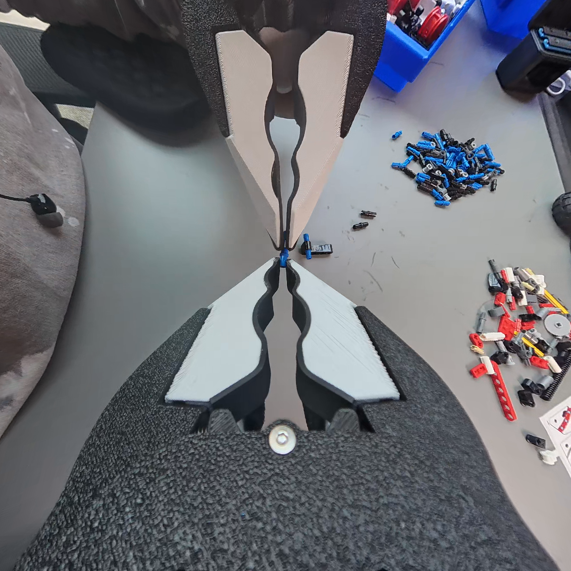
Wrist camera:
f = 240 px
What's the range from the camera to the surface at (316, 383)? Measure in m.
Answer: I'd estimate 0.068 metres.
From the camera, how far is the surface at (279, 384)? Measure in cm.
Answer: Close to 19.9 centimetres.
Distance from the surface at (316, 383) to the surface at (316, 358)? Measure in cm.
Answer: Estimated: 0.8 centimetres.
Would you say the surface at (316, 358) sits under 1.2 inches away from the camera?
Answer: nope
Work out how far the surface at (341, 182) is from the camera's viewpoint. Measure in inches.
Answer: 10.2 inches or so.
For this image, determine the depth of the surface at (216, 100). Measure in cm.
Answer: Depth: 11.6 centimetres.
